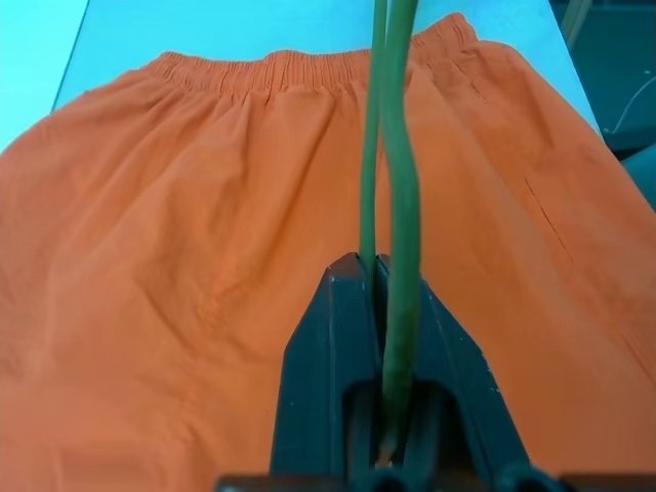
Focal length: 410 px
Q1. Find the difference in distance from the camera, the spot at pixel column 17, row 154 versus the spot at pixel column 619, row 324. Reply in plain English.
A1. 8.2 centimeters farther.

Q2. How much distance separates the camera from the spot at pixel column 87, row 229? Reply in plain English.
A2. Depth: 21.8 centimeters.

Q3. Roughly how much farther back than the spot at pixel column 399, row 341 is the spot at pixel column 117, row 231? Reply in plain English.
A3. Looks like 14.5 centimeters.

